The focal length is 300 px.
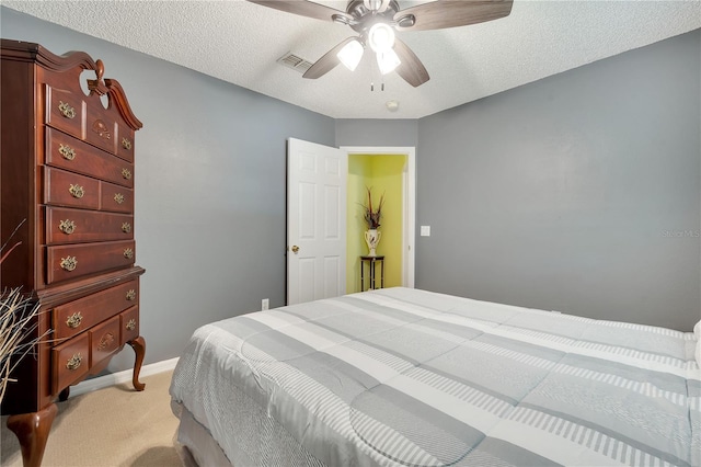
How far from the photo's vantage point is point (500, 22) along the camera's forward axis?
1.86 metres

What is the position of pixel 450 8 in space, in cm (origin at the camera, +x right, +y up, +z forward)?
(46, 102, 136)

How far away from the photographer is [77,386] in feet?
6.47

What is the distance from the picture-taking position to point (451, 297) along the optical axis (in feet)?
6.40

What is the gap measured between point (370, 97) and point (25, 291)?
2.80m

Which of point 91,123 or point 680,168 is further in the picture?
point 680,168

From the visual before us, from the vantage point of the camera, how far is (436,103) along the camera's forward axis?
312cm

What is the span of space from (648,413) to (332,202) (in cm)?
302

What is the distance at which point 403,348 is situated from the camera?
1.11 meters

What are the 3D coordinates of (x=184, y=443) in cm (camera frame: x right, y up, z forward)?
(-75, -95, 136)

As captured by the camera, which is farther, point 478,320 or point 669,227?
point 669,227

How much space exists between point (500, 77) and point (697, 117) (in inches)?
51.2

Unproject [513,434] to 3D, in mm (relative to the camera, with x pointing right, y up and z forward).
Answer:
(346, -427, 638)

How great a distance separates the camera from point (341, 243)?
3.58 metres

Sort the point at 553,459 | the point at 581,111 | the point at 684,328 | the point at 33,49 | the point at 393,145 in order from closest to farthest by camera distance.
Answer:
1. the point at 553,459
2. the point at 33,49
3. the point at 684,328
4. the point at 581,111
5. the point at 393,145

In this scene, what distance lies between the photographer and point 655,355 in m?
1.04

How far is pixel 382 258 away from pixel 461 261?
1.38 m

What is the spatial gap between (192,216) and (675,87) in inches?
145

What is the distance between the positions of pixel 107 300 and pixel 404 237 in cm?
318

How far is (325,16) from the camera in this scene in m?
1.50

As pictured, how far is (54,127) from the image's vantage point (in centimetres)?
126

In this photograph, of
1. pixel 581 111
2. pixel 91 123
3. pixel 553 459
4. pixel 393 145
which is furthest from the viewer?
pixel 393 145

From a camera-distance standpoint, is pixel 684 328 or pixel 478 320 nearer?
pixel 478 320
